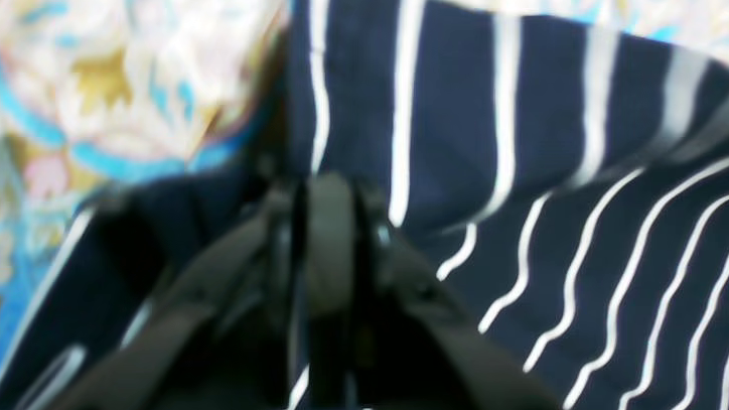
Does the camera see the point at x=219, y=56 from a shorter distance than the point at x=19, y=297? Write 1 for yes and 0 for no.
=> 0
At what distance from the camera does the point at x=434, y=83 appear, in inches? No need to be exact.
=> 7 inches
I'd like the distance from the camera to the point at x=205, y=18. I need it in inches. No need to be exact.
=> 6 inches
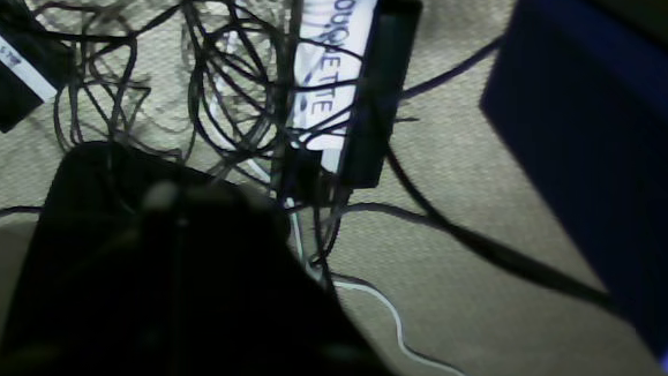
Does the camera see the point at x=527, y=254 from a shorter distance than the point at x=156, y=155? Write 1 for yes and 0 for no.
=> 0
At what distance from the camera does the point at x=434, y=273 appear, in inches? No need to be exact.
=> 35 inches
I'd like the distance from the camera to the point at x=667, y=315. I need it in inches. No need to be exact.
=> 5 inches
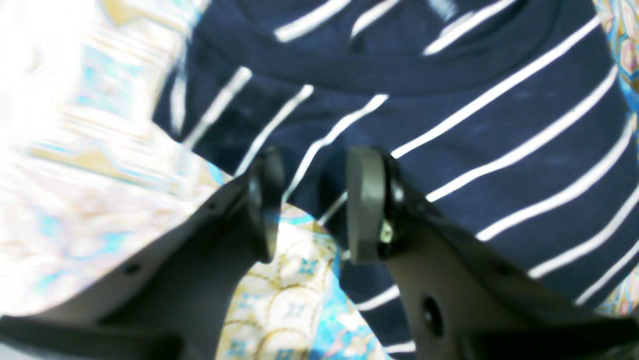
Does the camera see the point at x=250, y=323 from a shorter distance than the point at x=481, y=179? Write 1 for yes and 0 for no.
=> 1
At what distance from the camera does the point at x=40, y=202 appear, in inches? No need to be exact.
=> 5 inches
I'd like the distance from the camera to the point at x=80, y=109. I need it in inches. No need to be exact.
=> 5 inches
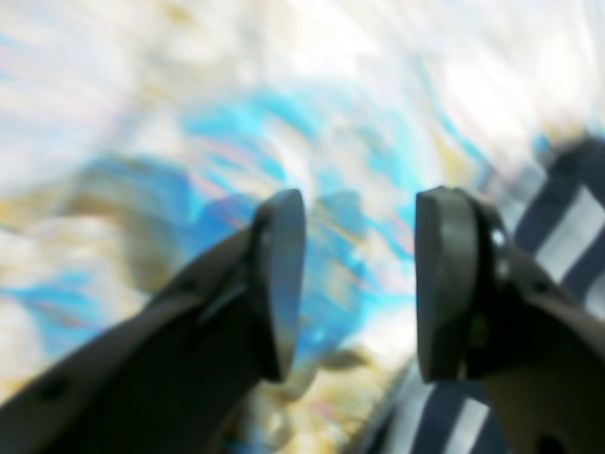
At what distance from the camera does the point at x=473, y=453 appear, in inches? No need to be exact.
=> 6 inches
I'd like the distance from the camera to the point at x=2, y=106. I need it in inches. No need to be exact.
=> 6 inches
